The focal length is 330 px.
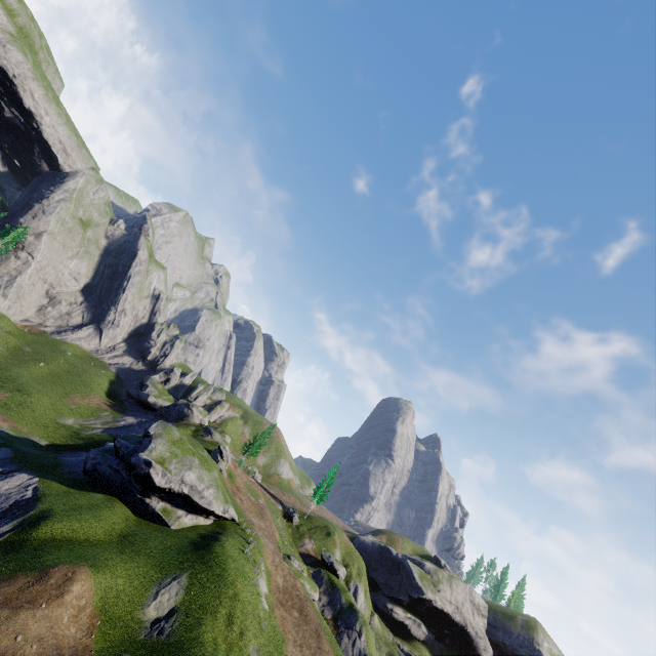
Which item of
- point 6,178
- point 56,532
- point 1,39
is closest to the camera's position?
point 56,532

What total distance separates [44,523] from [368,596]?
46.9 m

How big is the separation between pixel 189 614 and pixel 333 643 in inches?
614

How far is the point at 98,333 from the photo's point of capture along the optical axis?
7138 centimetres

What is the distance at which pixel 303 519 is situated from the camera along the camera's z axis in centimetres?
5572

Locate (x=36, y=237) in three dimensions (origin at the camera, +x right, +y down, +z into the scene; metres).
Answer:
(-58.23, -18.11, 65.50)

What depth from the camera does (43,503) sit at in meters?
25.9

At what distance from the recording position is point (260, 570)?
29.5 m

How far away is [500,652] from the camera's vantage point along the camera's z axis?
58969 mm

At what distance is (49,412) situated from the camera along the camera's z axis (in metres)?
45.9

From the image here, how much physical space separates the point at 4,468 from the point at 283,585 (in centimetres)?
2808

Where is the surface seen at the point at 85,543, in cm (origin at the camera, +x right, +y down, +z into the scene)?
(-1783, 1587, 2412)

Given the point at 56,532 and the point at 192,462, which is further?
the point at 192,462

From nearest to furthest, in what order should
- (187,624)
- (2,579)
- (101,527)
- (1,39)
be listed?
(2,579) < (187,624) < (101,527) < (1,39)

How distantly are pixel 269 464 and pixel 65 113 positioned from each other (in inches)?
3720

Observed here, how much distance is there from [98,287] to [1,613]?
2963 inches

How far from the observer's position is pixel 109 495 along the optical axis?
102 feet

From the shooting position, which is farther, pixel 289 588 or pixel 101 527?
pixel 289 588

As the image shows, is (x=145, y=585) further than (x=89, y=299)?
No

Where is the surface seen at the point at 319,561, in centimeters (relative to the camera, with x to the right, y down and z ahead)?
(-125, 3350, 4712)

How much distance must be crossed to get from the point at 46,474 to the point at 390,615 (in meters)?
52.6

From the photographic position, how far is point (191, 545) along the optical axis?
90.9ft

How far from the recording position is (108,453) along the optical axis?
1432 inches
